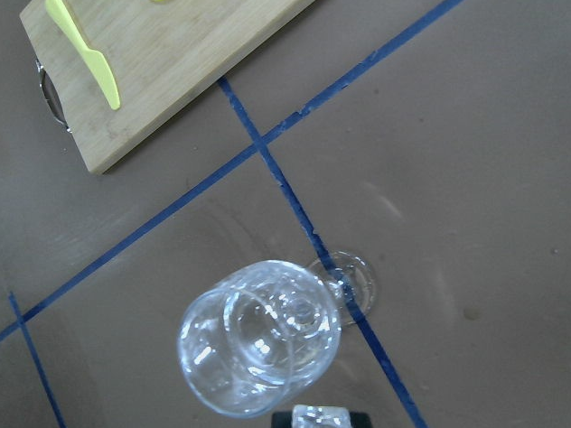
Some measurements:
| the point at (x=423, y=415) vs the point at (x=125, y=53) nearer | point at (x=423, y=415) |
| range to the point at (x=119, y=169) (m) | 0.48 |
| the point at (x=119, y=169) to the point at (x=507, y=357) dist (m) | 0.43 |
